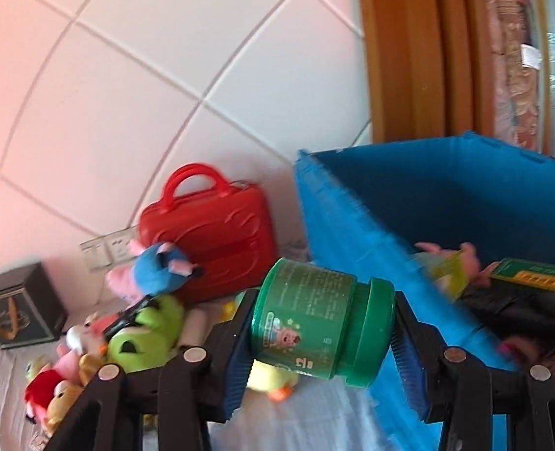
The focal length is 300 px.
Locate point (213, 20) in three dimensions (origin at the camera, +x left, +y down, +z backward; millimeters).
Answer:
(170, -478, -580)

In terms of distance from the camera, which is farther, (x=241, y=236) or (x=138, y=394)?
(x=241, y=236)

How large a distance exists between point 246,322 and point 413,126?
0.805 m

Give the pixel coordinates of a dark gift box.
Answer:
(19, 310)

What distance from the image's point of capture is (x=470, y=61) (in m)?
0.688

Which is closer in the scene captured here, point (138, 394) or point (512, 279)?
point (138, 394)

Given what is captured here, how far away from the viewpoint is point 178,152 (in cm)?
67.7

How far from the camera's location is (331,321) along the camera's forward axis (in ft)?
0.301

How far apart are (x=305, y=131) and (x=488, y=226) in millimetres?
507

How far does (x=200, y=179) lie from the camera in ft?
2.186

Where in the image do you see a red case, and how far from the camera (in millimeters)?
(210,232), 595 millimeters

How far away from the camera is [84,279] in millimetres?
689

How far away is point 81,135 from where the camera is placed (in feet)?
1.898

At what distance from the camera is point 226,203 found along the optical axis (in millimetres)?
599

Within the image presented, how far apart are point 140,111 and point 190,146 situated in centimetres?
15.3

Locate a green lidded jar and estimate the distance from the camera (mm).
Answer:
(323, 320), 92 mm

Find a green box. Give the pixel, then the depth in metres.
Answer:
(534, 281), 0.287 metres

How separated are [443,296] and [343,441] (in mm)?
309

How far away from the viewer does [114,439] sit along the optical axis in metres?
0.048

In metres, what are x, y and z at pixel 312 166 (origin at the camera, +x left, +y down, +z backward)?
(-0.052, -0.090, -0.447)

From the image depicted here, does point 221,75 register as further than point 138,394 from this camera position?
Yes

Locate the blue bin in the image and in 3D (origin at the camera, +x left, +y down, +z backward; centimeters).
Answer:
[446,193], at (-37.7, -7.3, -59.8)
